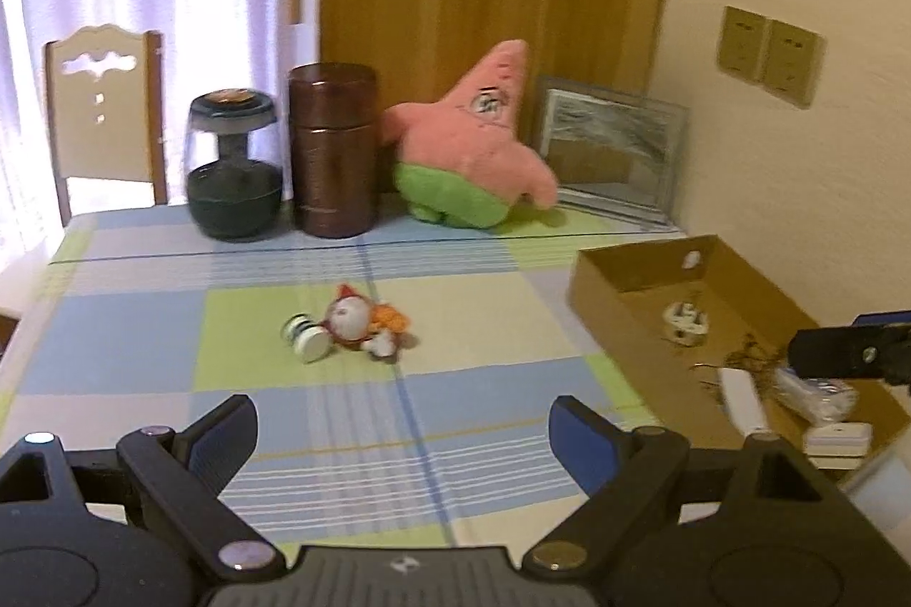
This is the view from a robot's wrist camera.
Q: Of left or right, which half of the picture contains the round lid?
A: Left
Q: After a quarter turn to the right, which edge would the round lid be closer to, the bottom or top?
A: Top
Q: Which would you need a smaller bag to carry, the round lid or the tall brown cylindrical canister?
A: The round lid
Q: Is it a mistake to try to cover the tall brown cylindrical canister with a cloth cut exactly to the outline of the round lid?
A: Yes
